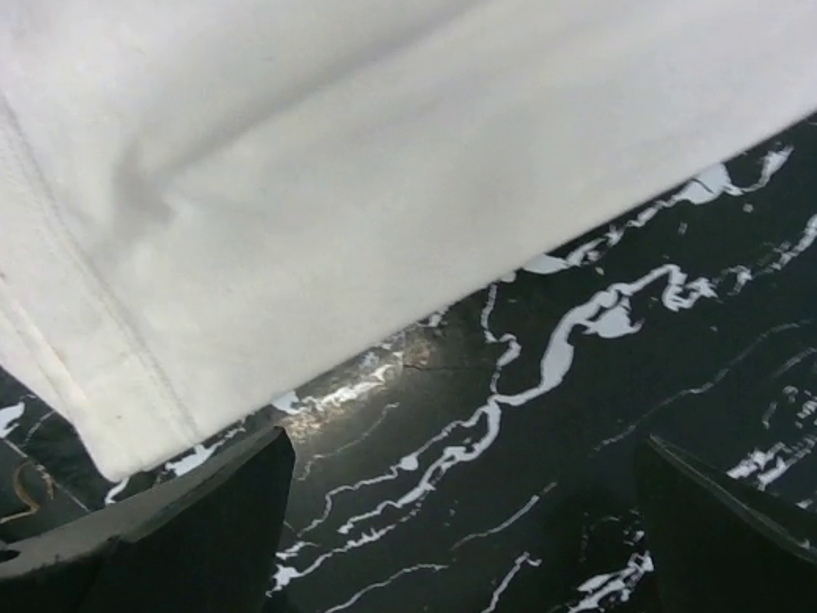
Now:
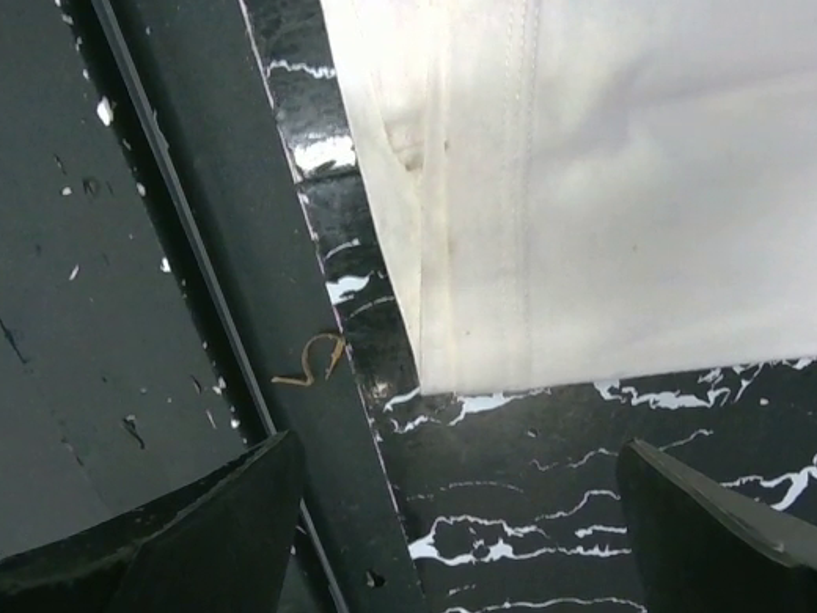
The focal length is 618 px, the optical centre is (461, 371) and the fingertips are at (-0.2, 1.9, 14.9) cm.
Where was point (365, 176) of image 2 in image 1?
out of view
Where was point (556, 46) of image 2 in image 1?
[56, 162]
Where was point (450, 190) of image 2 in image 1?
[29, 309]
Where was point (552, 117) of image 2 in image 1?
[84, 218]
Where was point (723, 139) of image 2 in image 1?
[250, 179]
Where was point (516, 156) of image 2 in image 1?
[73, 260]
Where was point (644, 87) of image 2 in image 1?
[153, 165]
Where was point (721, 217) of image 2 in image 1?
[286, 239]
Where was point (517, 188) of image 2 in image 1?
[94, 284]
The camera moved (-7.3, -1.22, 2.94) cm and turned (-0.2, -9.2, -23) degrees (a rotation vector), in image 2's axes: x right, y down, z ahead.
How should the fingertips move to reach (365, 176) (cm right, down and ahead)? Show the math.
Match in image 1: out of view, so can't triangulate
Depth ≈ 16.5 cm
Right of the camera = (x - centre x) * depth / focal length = (365 - 461) * 16.5 / 618 = -2.6 cm
Down from the camera = (y - centre y) * depth / focal length = (176 - 371) * 16.5 / 618 = -5.2 cm
Offset = (right, down, depth) - fingertips = (-2.6, -5.2, 16.5) - (-0.2, 1.9, 14.9) = (-2.4, -7.1, 1.6) cm
Between the fingers? no
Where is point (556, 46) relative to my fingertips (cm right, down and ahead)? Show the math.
Match in image 1: (56, 162)
Lens distortion: small
With the camera's turn undone = (56, 162) rotated by (0.2, 9.2, 23) degrees = (285, 62)
Parallax in x = 285 - 556 = -271 px
Pixels from centre = 285 - 461 = -176 px
Depth = (focal length * move right - pixels from centre * move ahead) / parallax = (618 * (-7.3) - (-176) * 2.94) / (-271) = (-4511.4 - (-517.44)) / (-271) = -3993.96 / (-271) = 14.7 cm
Right of the camera = (x - centre x) * depth / focal length = (556 - 461) * 14.7 / 618 = 2.3 cm
Down from the camera = (y - centre y) * depth / focal length = (46 - 371) * 14.7 / 618 = -7.7 cm
Offset = (right, down, depth) - fingertips = (2.3, -7.7, 14.7) - (-0.2, 1.9, 14.9) = (2.5, -9.6, -0.2) cm
Between the fingers? no
